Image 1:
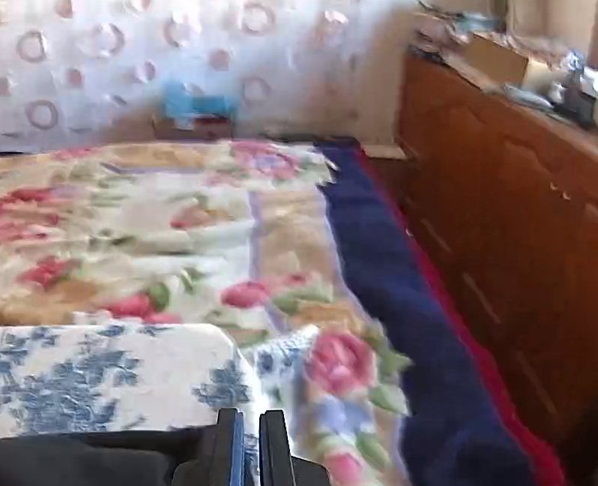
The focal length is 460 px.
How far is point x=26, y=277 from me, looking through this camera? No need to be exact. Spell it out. Seventy-two centimetres.
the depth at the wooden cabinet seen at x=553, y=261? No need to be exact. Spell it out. One hundred twelve centimetres.
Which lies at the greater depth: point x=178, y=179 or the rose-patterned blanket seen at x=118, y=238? Point x=178, y=179.
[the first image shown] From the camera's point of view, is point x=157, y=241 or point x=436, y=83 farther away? Point x=436, y=83.
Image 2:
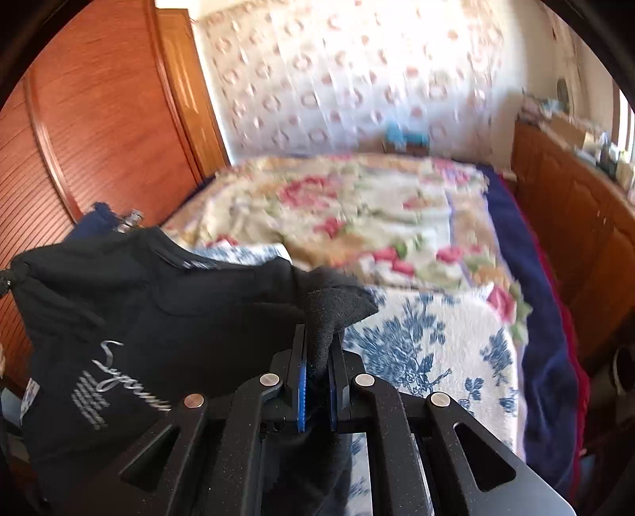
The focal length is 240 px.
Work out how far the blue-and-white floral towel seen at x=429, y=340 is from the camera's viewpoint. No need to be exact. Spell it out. Nineteen centimetres.
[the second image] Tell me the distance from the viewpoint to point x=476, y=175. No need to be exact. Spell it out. Ninety-one centimetres.
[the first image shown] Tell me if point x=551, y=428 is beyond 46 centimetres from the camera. Yes.
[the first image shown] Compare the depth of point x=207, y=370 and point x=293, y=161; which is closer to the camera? Point x=207, y=370.
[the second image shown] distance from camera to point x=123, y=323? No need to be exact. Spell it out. Twenty-four centimetres.
